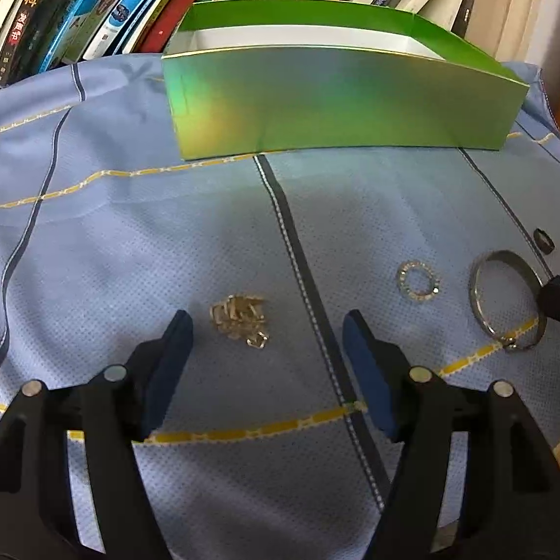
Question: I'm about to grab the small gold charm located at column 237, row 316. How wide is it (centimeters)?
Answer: 2.3 centimeters

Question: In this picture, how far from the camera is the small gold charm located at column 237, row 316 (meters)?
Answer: I'd say 0.122 meters.

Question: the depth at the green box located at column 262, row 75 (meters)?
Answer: 0.146 meters from the camera.

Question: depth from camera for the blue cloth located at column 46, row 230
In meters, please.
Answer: Looks like 0.155 meters.

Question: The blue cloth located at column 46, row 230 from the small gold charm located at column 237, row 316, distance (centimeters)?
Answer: Roughly 13.7 centimeters.

